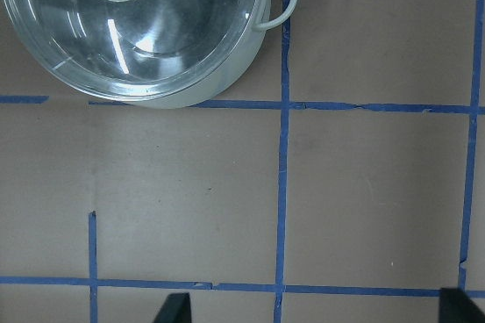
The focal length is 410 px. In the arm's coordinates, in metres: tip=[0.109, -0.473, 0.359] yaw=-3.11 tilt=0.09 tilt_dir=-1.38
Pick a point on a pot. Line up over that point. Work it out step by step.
Pot: at (203, 82)
Where the gripper would land: (297, 190)
Offset right in the picture ≈ -0.091 m
Offset up in the picture ≈ 0.121 m
Picture right, in the arm's axes = (cos(yaw), sin(yaw)) = (cos(-3.11), sin(-3.11)) = (-1.000, -0.032)
Picture up, in the arm's axes = (-sin(yaw), cos(yaw)) = (0.032, -1.000)
Move = offset right × picture right + offset up × picture up = -0.091 × (-1.000, -0.032) + 0.121 × (0.032, -1.000) = (0.095, -0.118) m
Target = tip + move = (0.109, -0.473) + (0.095, -0.118) = (0.204, -0.591) m
Length of the move = √(0.095² + (-0.118)²) = 0.151 m
Lined up already (within 0.02 m)? 0.151 ≥ 0.02, so no
